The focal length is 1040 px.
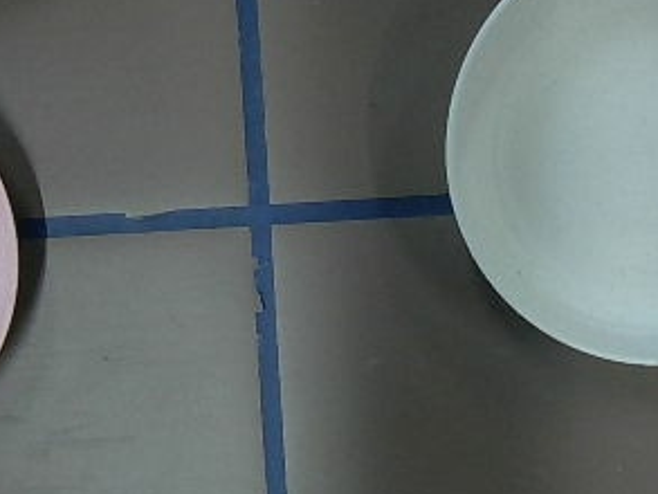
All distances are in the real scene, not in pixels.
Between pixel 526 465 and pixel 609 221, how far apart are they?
0.127 metres

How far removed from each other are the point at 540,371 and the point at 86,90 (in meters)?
0.255

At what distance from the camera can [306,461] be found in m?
0.507

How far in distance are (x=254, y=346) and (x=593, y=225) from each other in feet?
0.562

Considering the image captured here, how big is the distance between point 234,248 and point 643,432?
22.0 cm

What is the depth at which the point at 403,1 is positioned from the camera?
0.487m

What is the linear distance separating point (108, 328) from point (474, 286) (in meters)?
0.178

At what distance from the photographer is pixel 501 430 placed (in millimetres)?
507

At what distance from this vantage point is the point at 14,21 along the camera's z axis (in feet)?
1.596

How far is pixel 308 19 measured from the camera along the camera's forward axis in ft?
1.599

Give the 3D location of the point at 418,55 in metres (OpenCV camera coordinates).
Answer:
(0.042, -0.090, 0.490)

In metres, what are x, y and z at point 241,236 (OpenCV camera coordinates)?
(-0.042, -0.005, 0.497)

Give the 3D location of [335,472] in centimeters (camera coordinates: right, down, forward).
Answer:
(0.3, 11.1, 50.8)

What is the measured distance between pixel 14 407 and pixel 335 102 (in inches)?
8.45

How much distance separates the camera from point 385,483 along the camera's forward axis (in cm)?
50.9

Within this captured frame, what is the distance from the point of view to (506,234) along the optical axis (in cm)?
47.8

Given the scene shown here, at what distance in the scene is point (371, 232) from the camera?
0.498 metres

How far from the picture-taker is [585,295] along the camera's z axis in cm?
48.3
